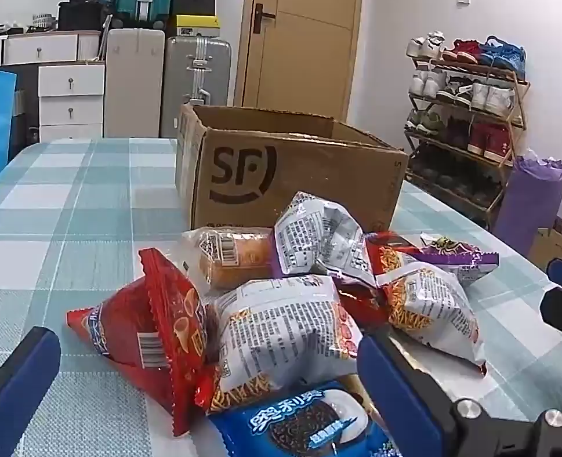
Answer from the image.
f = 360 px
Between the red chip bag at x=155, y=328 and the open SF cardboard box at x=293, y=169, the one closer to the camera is the red chip bag.
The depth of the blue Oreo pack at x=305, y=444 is 160mm.
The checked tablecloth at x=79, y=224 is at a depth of 382mm.
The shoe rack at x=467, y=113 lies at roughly 2008mm from the camera.
